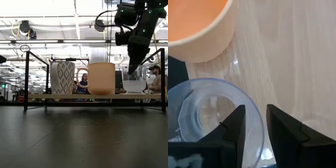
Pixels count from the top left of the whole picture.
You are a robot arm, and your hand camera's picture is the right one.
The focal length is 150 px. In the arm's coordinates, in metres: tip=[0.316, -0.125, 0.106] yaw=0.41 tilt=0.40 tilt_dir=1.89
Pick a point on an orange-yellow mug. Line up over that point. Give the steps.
Orange-yellow mug: at (170, 24)
Spot straight below the gripper: (249, 104)
Error right in the picture: about -0.085 m
Error up in the picture: about 0.087 m
Picture right, in the arm's axes = (cos(yaw), sin(yaw)) = (cos(0.41), sin(0.41)) = (0.917, 0.399)
Picture up, in the arm's axes = (-sin(yaw), cos(yaw)) = (-0.399, 0.917)
Move = error right * picture right + error up * picture up = -0.085 * (0.917, 0.399) + 0.087 * (-0.399, 0.917) = (-0.113, 0.046) m
Target = tip + move = (0.316, -0.125) + (-0.113, 0.046) = (0.203, -0.079) m
Distance to move = sqrt((-0.113)^2 + 0.046^2) = 0.122 m
Lined up already (within 0.02 m)? 0.122 >= 0.02, so no
